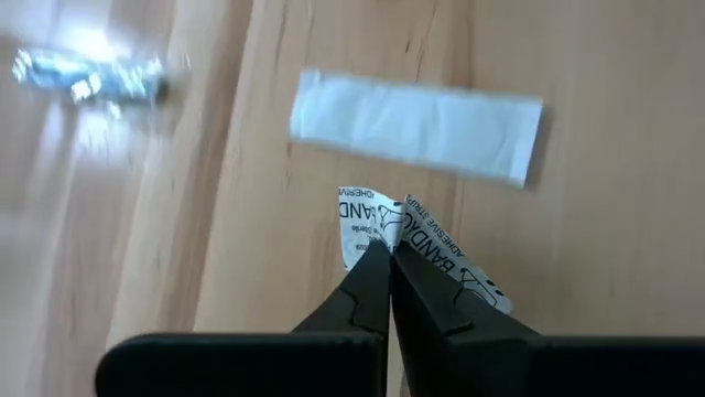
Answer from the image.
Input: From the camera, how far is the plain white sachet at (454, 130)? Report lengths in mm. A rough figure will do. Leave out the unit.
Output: 126
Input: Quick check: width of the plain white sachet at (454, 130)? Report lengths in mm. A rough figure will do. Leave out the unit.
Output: 29
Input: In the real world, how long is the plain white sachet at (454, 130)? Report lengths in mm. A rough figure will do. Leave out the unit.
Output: 91
